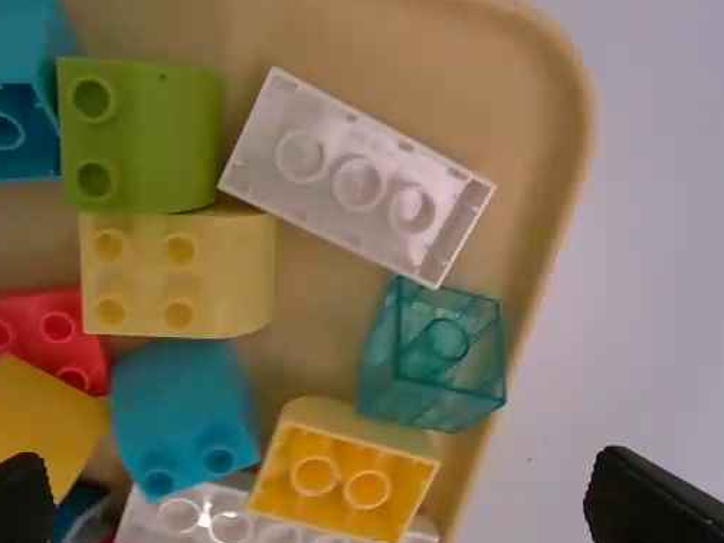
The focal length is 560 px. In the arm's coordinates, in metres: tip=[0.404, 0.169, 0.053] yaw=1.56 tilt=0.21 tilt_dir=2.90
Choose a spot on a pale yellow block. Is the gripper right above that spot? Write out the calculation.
Pale yellow block: pixel (189, 274)
Where the gripper would land: (308, 331)
Offset right in the image ≈ -0.029 m
Offset up in the image ≈ 0.024 m
Image right, in the arm's axes = (cos(yaw), sin(yaw)) = (cos(1.56), sin(1.56)) = (0.011, 1.000)
Image up, in the arm's axes = (-sin(yaw), cos(yaw)) = (-1.000, 0.011)
Move = offset right × image right + offset up × image up = -0.029 × (0.011, 1.000) + 0.024 × (-1.000, 0.011) = (-0.024, -0.029) m
Goal = tip + move = (0.404, 0.169) + (-0.024, -0.029) = (0.380, 0.140) m
Length of the move = √((-0.024)² + (-0.029)²) = 0.038 m
Lined up (within 0.02 m)? 0.038 ≥ 0.02, so no
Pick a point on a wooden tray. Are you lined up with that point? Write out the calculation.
Wooden tray: pixel (455, 64)
Where the gripper would land: (308, 331)
Offset right in the image ≈ 0.039 m
Offset up in the image ≈ 0.074 m
Image right, in the arm's axes = (cos(yaw), sin(yaw)) = (cos(1.56), sin(1.56)) = (0.011, 1.000)
Image up, in the arm's axes = (-sin(yaw), cos(yaw)) = (-1.000, 0.011)
Move = offset right × image right + offset up × image up = 0.039 × (0.011, 1.000) + 0.074 × (-1.000, 0.011) = (-0.074, 0.040) m
Goal = tip + move = (0.404, 0.169) + (-0.074, 0.040) = (0.330, 0.209) m
Length of the move = √((-0.074)² + 0.040²) = 0.084 m
Lined up (within 0.02 m)? 0.084 ≥ 0.02, so no
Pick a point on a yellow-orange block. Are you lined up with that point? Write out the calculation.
Yellow-orange block: pixel (346, 474)
Where the gripper would land: (308, 331)
Offset right in the image ≈ 0.009 m
Offset up in the image ≈ -0.038 m
Image right, in the arm's axes = (cos(yaw), sin(yaw)) = (cos(1.56), sin(1.56)) = (0.011, 1.000)
Image up, in the arm's axes = (-sin(yaw), cos(yaw)) = (-1.000, 0.011)
Move = offset right × image right + offset up × image up = 0.009 × (0.011, 1.000) + (-0.038) × (-1.000, 0.011) = (0.038, 0.009) m
Goal = tip + move = (0.404, 0.169) + (0.038, 0.009) = (0.442, 0.178) m
Length of the move = √(0.038² + 0.009²) = 0.039 m
Lined up (within 0.02 m)? 0.039 ≥ 0.02, so no
